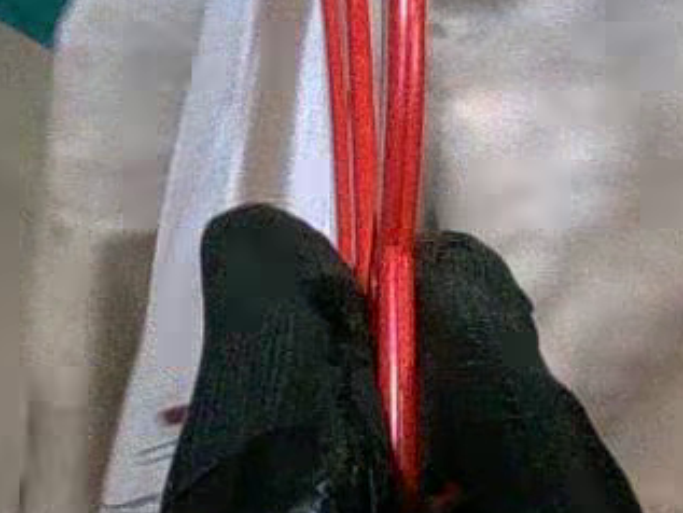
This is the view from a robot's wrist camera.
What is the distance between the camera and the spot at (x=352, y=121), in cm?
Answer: Approximately 10.3 centimeters.
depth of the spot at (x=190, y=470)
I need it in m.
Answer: Close to 0.064 meters.
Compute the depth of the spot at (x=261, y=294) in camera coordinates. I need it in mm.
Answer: 74 millimeters from the camera.
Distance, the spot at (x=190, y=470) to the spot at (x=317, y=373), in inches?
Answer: Close to 0.5 inches.
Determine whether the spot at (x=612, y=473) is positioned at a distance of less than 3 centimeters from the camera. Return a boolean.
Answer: False
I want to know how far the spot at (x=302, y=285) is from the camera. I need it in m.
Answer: Close to 0.074 meters.
